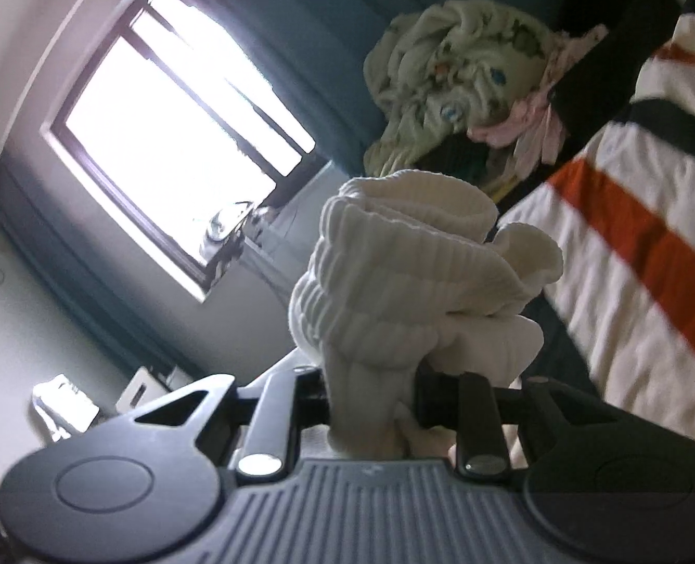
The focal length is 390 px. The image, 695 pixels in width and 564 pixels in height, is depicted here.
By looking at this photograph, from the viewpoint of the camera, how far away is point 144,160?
1.919 metres

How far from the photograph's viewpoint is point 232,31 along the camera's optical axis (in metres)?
1.419

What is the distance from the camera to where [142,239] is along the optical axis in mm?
2019

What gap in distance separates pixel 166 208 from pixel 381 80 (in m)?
1.381

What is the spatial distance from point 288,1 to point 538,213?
4.963 ft

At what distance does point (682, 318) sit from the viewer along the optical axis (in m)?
0.294

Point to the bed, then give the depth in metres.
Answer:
(681, 231), 0.346 metres

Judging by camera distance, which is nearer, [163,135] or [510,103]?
[510,103]

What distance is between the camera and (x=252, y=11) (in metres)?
1.389

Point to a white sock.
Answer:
(410,262)

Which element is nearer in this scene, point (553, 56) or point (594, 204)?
point (594, 204)

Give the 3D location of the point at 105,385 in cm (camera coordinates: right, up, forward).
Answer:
(-150.9, -65.3, 199.9)

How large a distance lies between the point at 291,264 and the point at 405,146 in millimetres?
806

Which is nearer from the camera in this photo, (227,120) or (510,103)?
(510,103)

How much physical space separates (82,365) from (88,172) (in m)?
1.173

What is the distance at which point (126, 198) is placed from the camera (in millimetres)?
1989

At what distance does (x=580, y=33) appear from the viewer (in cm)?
121.7

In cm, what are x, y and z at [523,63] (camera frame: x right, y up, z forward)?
(57.7, 73.0, 104.2)

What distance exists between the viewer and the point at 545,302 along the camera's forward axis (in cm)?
48.6
